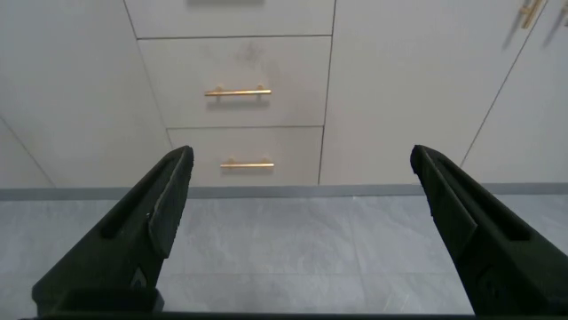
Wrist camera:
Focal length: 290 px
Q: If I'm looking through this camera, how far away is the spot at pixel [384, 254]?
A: Maybe 0.856 m.
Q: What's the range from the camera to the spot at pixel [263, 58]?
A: The depth is 0.630 m.
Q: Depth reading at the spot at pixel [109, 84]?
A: Looks like 0.677 m.
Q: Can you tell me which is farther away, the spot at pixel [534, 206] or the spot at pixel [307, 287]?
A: The farther one is the spot at pixel [534, 206].
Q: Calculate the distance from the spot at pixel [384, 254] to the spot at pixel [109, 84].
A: About 0.869 m, straight-line.
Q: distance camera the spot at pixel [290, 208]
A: 0.974 m, roughly.
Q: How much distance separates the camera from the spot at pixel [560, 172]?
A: 0.889 m.
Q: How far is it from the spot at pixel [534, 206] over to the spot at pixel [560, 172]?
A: Best guess: 0.165 m.
